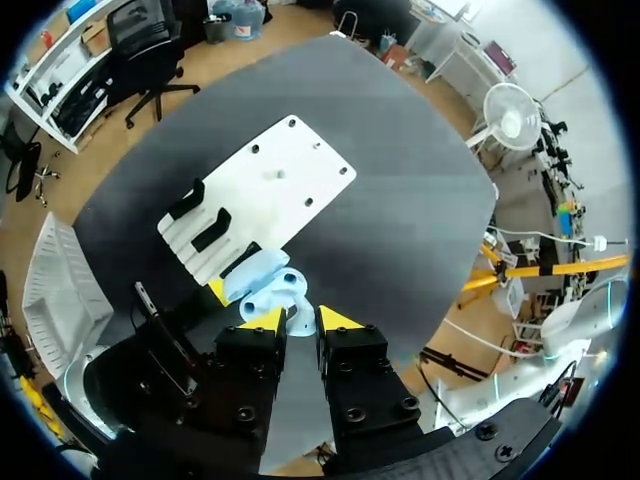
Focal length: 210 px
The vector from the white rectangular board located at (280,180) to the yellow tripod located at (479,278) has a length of 1002 millimeters.
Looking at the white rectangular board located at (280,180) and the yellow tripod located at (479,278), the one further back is the yellow tripod.
